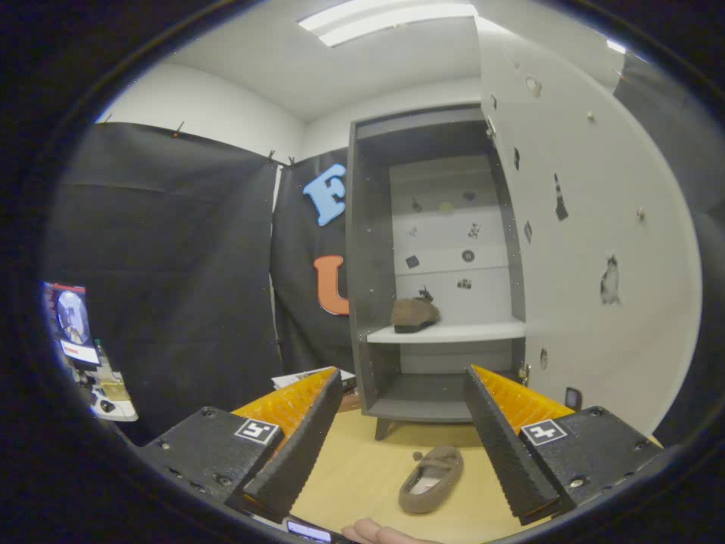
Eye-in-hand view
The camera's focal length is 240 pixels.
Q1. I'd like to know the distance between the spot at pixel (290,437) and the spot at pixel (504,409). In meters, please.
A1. 0.091 m

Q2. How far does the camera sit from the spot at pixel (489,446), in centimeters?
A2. 6.7 cm

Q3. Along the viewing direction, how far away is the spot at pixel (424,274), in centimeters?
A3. 67.3 cm

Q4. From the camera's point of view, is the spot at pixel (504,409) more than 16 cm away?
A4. No

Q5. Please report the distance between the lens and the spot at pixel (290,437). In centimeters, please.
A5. 6.8 cm

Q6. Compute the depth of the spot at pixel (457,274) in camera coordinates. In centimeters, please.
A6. 63.5 cm

